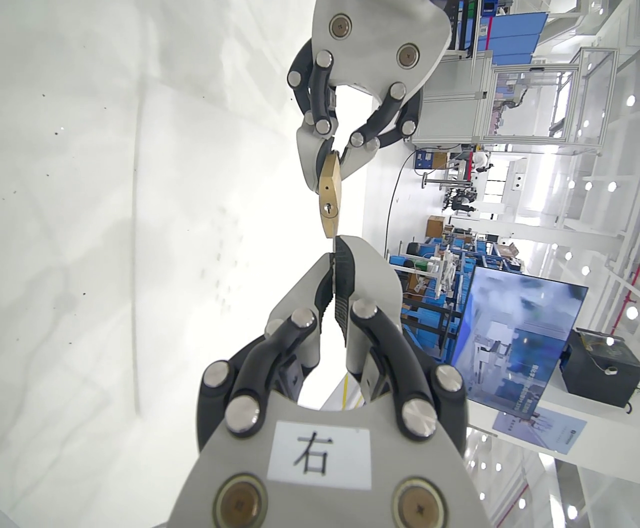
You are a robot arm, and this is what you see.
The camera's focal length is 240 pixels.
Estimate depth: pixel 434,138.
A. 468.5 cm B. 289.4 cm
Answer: B. 289.4 cm
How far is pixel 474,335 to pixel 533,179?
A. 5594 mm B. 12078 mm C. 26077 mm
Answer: A. 5594 mm
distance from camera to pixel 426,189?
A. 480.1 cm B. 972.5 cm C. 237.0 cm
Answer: A. 480.1 cm
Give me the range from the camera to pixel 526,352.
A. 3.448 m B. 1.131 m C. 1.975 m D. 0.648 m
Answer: C. 1.975 m
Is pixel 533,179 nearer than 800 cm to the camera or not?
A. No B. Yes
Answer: B. Yes
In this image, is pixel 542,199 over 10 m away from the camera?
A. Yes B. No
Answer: B. No
